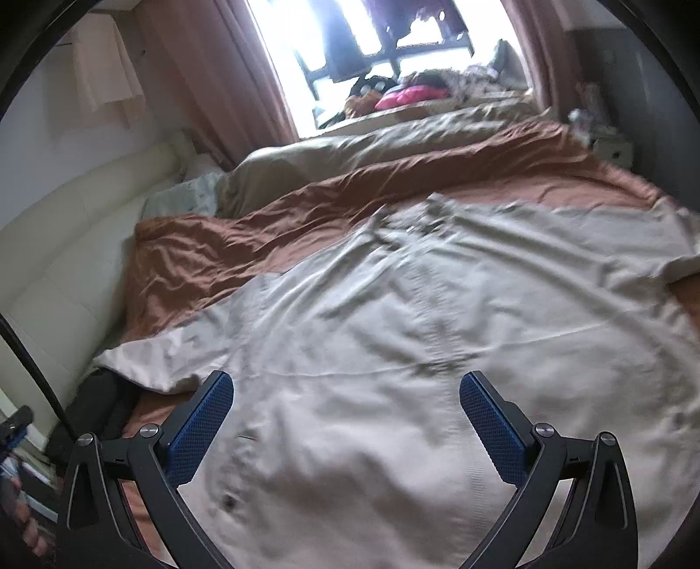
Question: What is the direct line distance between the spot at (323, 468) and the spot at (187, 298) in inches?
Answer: ~24.4 inches

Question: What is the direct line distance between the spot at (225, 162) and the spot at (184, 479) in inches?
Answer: ~65.2 inches

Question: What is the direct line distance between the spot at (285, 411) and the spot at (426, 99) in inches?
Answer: ~67.8 inches

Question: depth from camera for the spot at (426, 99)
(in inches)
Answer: ~50.7 inches

